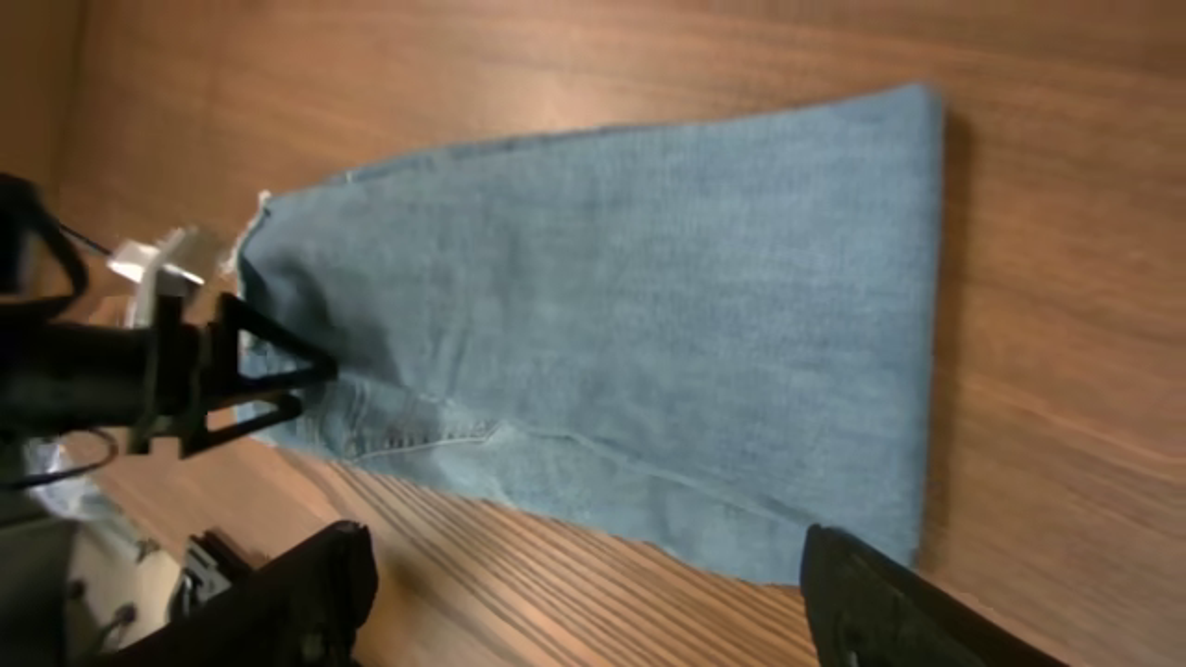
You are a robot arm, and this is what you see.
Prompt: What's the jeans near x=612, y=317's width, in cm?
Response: I'd say 23.6 centimetres.

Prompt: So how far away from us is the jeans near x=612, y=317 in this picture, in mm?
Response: Roughly 342 millimetres from the viewpoint.

